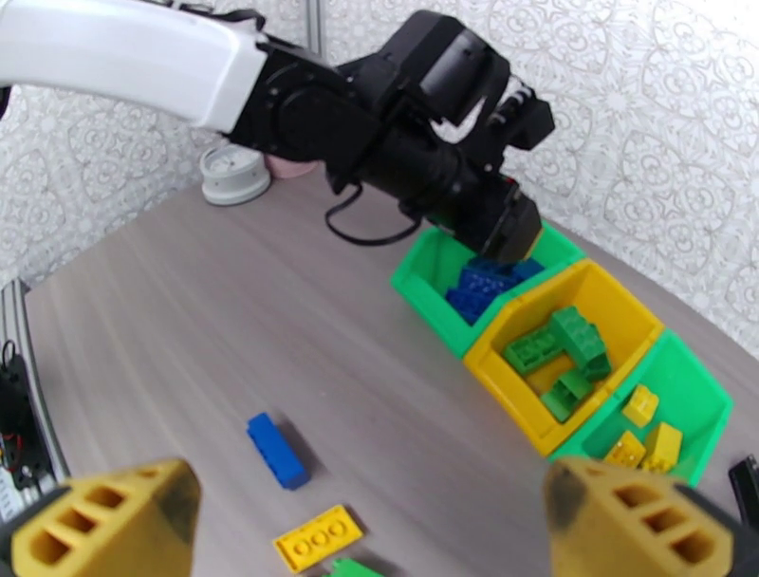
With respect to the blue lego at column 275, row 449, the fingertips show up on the right side of the frame.
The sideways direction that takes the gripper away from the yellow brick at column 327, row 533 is right.
